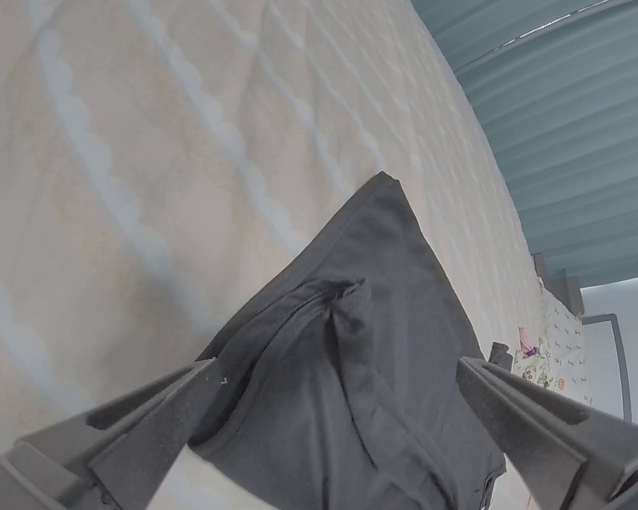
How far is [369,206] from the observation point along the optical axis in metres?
0.229

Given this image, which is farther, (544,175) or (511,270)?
(544,175)

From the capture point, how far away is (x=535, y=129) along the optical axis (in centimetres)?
100.4

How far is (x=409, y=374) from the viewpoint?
22.6cm

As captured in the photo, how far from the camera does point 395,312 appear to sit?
228 mm

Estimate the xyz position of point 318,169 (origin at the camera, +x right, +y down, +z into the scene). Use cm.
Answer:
(-0.1, -7.0, 20.6)

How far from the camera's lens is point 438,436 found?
0.244 m

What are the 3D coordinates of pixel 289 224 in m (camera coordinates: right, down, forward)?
(-0.021, -0.021, 0.179)

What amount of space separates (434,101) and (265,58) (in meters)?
0.469

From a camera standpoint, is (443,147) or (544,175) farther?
(544,175)

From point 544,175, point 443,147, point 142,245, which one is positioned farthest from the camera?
point 544,175

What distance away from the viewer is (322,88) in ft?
0.758

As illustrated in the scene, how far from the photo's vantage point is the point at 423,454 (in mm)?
216

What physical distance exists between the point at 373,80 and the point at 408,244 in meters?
0.241

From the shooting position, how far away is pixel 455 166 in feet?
1.530

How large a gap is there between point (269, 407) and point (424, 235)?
0.835ft

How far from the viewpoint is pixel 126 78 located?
114mm

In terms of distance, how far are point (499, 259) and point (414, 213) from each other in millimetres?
451

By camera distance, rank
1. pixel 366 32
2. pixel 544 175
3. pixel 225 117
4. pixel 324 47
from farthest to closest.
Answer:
pixel 544 175 > pixel 366 32 > pixel 324 47 > pixel 225 117

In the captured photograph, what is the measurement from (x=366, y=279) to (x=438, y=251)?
0.168 metres

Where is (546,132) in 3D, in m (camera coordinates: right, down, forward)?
(1.198, -0.633, 0.977)

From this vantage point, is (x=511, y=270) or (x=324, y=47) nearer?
(x=324, y=47)

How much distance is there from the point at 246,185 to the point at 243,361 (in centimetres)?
10.6
